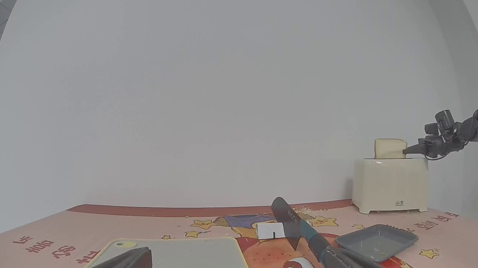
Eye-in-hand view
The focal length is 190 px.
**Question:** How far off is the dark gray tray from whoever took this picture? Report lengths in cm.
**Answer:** 29.0 cm

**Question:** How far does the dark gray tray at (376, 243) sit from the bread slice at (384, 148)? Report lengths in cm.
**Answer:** 32.9 cm

